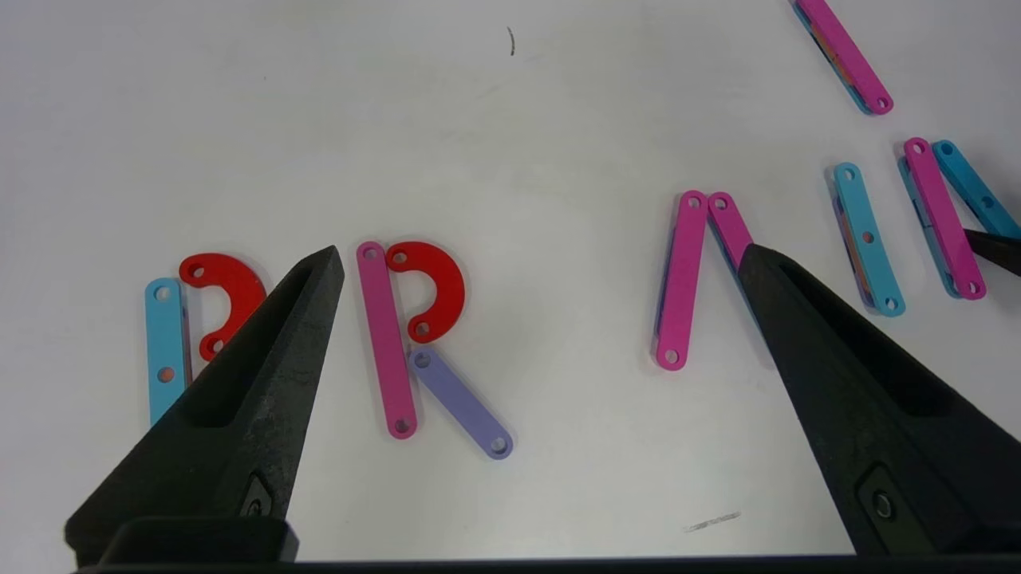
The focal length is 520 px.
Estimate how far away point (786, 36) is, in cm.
44.4
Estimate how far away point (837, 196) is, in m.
0.398
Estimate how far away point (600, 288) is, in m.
0.359
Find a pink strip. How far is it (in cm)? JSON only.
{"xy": [380, 308], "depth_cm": 33.5}
